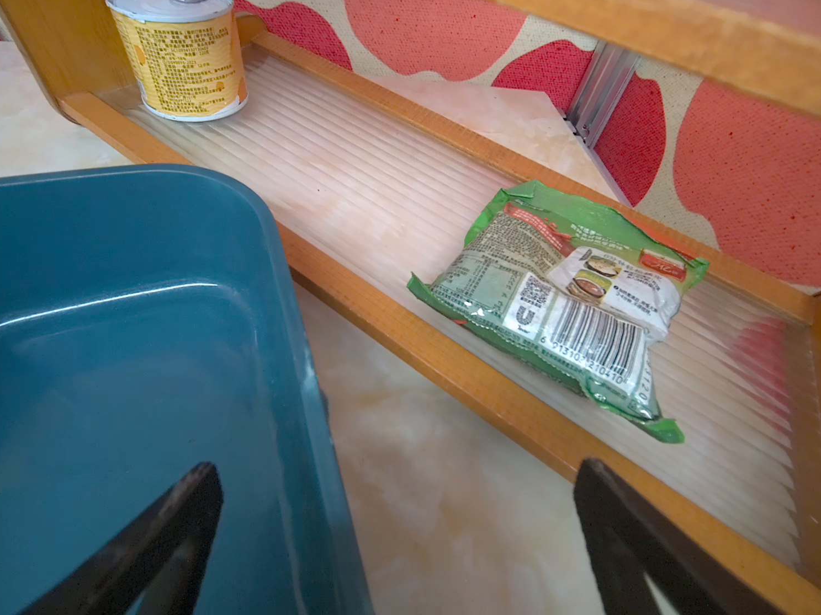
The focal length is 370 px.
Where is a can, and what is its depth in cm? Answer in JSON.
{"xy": [176, 51], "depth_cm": 23.8}
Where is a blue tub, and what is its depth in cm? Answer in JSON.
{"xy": [91, 177], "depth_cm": 15.8}
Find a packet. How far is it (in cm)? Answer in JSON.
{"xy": [566, 301], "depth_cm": 17.0}
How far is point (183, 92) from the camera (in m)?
0.25
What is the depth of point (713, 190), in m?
0.32
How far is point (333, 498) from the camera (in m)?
0.09
